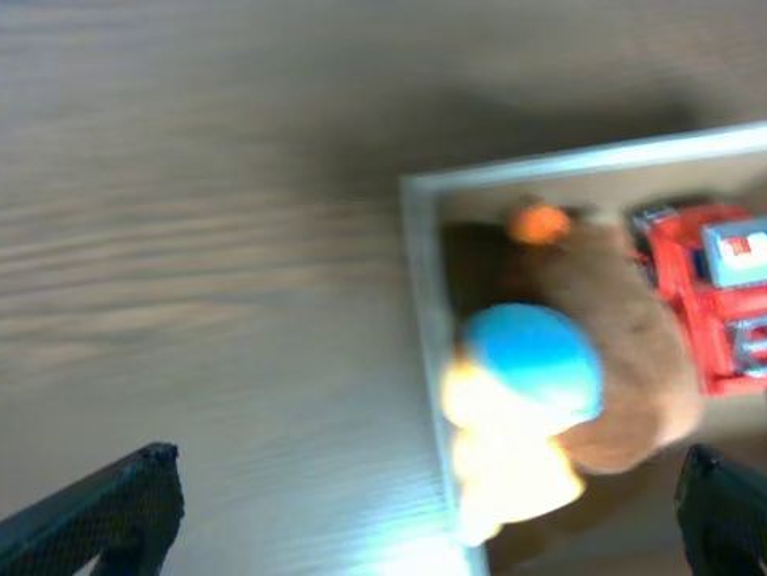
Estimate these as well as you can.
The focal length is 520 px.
* **lateral move to align with the red toy truck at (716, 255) (centimeters; positive means left):** -12
* **forward distance from the gripper tips along the gripper's axis to the red toy truck (centimeters):** 13
